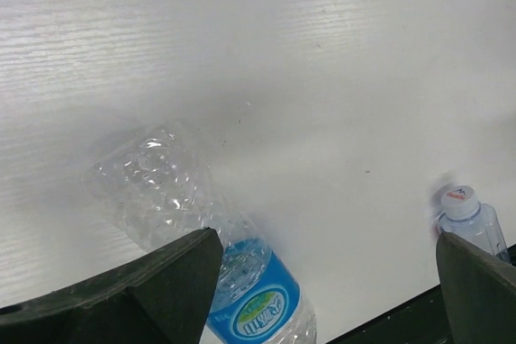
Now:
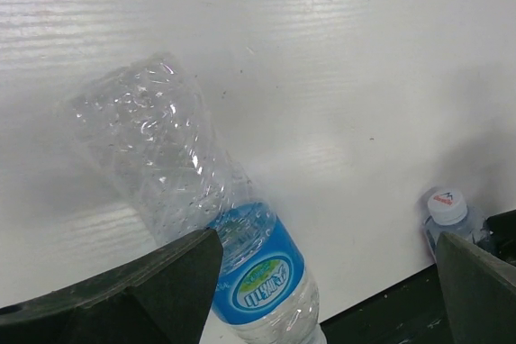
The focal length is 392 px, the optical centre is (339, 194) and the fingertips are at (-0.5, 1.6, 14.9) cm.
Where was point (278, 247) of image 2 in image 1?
[273, 279]
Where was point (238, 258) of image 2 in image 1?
[236, 292]
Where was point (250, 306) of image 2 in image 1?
[249, 334]
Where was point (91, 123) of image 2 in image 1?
[105, 184]
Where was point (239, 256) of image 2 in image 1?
[237, 290]
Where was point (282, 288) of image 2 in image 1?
[278, 317]
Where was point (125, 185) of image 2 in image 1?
[136, 233]
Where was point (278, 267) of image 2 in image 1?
[274, 298]
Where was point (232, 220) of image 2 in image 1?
[230, 258]
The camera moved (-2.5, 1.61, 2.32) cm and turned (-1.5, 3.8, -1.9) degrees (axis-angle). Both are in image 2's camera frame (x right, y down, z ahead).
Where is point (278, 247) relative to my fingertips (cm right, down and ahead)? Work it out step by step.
Match in image 1: (273, 279)
Lens distortion: small
Corrected for the turn = (273, 279) rotated by (1.5, -3.8, 1.9) degrees = (244, 267)
Parallax in x = 244 - 278 = -34 px
Pixels from centre = 244 - 339 = -95 px
Depth = (focal length * move right - pixels from centre * move ahead) / parallax = (392 * (-2.5) - (-95) * 2.32) / (-34) = (-980 - (-220.4)) / (-34) = -759.6 / (-34) = 22.3 cm
Right of the camera = (x - centre x) * depth / focal length = (278 - 339) * 22.3 / 392 = -3.5 cm
Down from the camera = (y - centre y) * depth / focal length = (247 - 194) * 22.3 / 392 = 3.0 cm
From the fingertips = (right, down, depth) - fingertips = (-3.5, 3.0, 22.3) - (-0.5, 1.6, 14.9) = (-3.0, 1.4, 7.4) cm
Between the fingers? no
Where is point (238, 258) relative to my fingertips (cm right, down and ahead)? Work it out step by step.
Match in image 1: (236, 292)
Lens distortion: small
Corrected for the turn = (236, 292) rotated by (1.5, -3.8, 1.9) degrees = (205, 279)
Parallax in x = 205 - 238 = -33 px
Pixels from centre = 205 - 339 = -134 px
Depth = (focal length * move right - pixels from centre * move ahead) / parallax = (392 * (-2.5) - (-134) * 2.32) / (-33) = (-980 - (-310.88)) / (-33) = -669.12 / (-33) = 20.3 cm
Right of the camera = (x - centre x) * depth / focal length = (238 - 339) * 20.3 / 392 = -5.2 cm
Down from the camera = (y - centre y) * depth / focal length = (258 - 194) * 20.3 / 392 = 3.3 cm
From the fingertips = (right, down, depth) - fingertips = (-5.2, 3.3, 20.3) - (-0.5, 1.6, 14.9) = (-4.7, 1.7, 5.4) cm
Between the fingers? no
